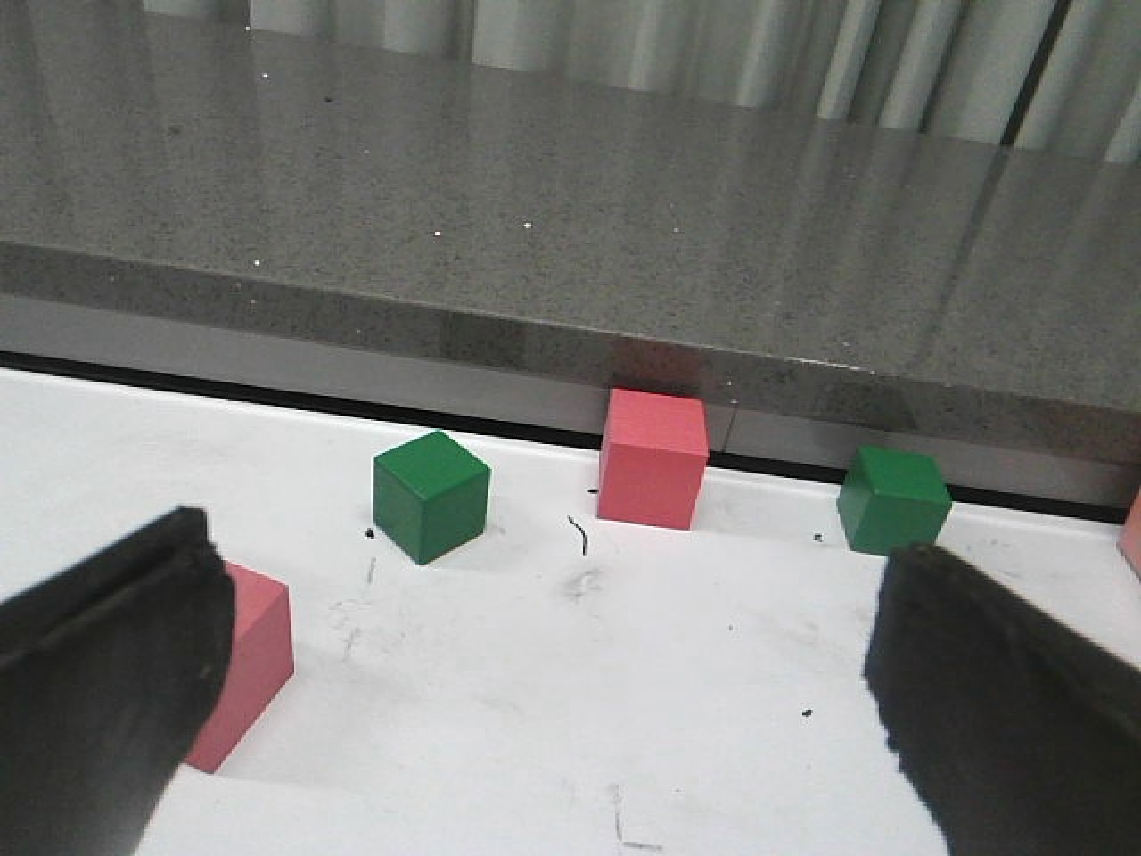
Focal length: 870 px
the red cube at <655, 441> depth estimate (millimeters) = 514
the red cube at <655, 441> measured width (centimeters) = 6
